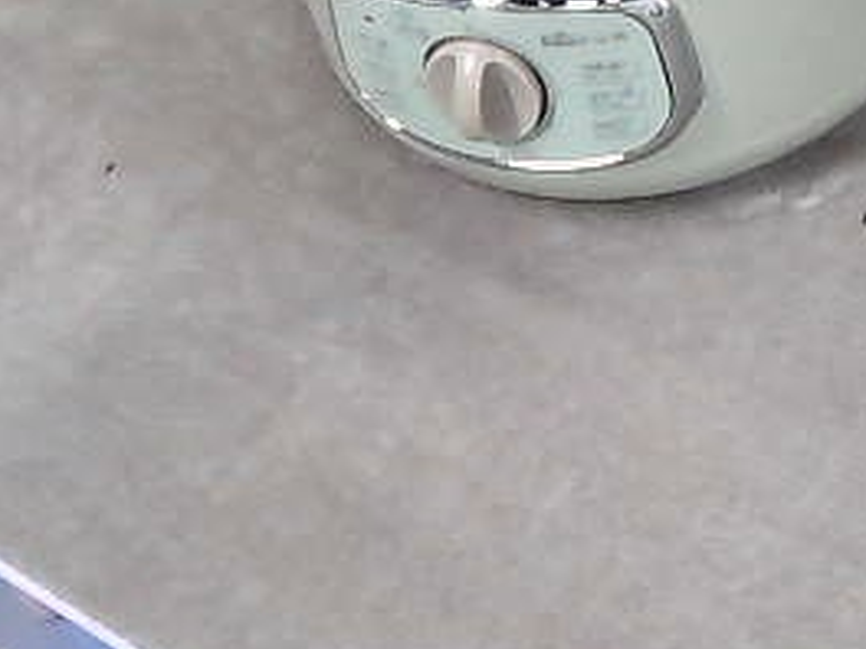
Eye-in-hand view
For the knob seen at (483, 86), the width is 0.038 m.
